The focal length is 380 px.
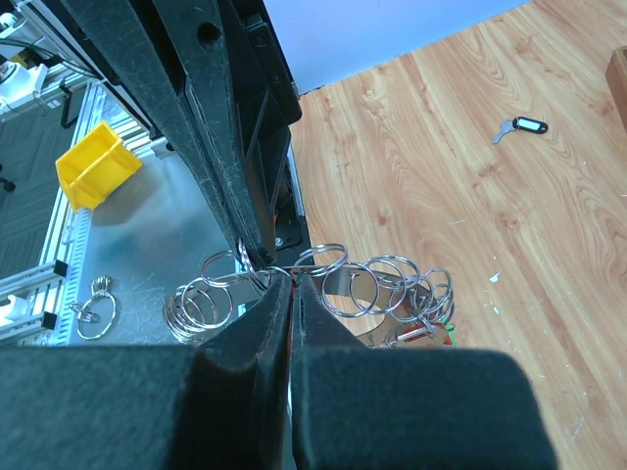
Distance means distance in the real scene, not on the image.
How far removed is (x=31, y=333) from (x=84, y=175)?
31.4 cm

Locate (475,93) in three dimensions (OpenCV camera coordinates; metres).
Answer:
(0.275, -0.231, 0.630)

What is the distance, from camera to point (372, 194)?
0.603 meters

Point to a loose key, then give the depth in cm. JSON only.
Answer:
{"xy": [518, 123], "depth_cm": 56.8}

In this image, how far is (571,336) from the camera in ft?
1.377

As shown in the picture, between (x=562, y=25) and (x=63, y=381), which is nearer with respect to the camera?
(x=63, y=381)

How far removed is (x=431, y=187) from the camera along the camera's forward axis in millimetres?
572

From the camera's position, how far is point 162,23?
0.133m

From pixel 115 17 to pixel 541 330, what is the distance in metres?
0.487

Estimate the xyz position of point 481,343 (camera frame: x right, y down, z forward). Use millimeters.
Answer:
(202, 131, 448)

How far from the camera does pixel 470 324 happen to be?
1.513ft

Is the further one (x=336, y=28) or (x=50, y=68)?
(x=50, y=68)

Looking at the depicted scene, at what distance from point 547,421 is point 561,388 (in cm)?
3.9

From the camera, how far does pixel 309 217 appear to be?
622 mm

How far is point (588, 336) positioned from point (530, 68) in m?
0.437

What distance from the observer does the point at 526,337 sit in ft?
1.426

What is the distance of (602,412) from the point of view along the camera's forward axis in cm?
38.0

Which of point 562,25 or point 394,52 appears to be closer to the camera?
point 562,25
